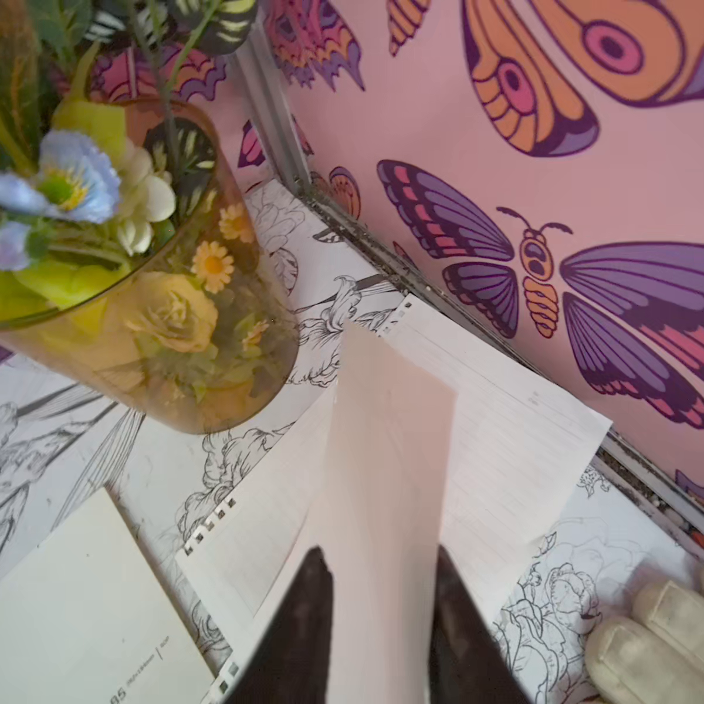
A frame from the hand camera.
> I want a half-size crop that excludes the leaf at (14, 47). Which half do I discard, right or left?
left
> From the wrist camera's view, on which side of the gripper, right or left, could another object sit while sharing the leaf's side?
left
